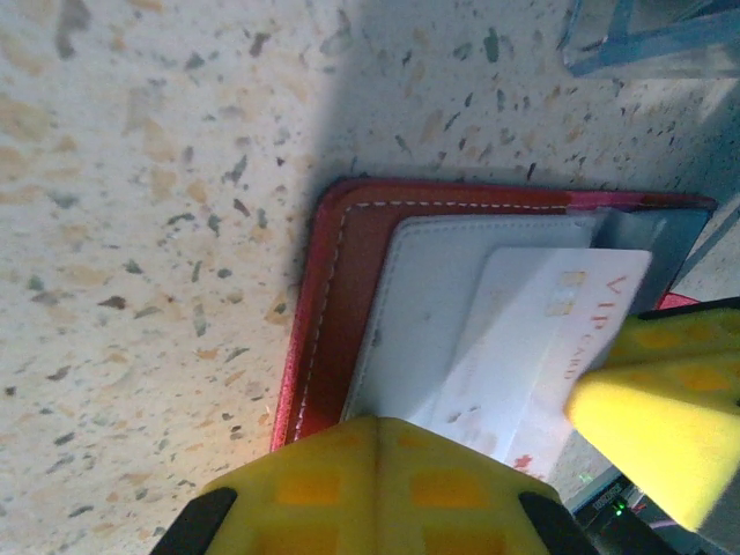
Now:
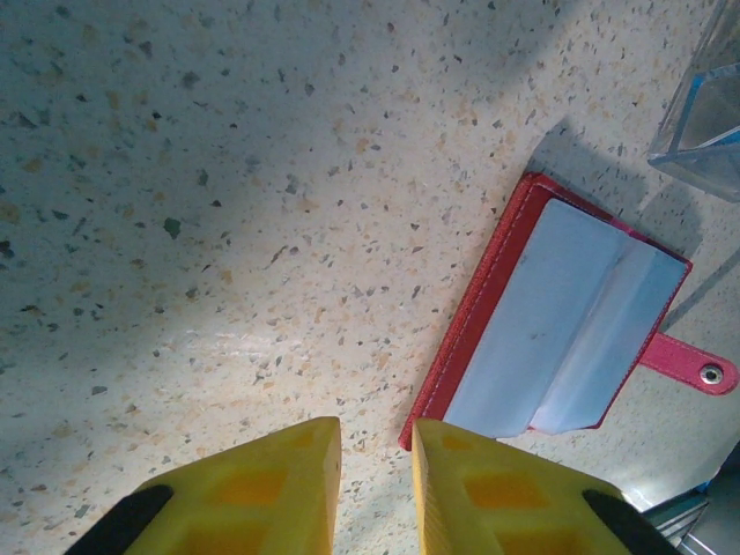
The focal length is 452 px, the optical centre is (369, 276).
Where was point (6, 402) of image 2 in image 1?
out of view
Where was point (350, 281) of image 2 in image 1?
out of view
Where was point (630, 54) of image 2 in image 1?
out of view
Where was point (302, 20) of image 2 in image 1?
out of view
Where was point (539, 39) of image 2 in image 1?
out of view
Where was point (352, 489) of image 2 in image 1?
out of view
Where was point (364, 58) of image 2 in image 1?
out of view
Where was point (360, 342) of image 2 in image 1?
out of view
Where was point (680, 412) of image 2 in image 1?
hidden
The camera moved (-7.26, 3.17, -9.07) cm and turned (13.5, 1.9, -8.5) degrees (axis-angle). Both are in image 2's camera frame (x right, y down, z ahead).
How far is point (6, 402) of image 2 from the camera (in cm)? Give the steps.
Same point in image 1: out of view, so can't triangulate
Depth ≈ 8.9 cm
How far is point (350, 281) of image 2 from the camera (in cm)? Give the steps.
Same point in image 1: out of view, so can't triangulate
Depth ≈ 12.3 cm
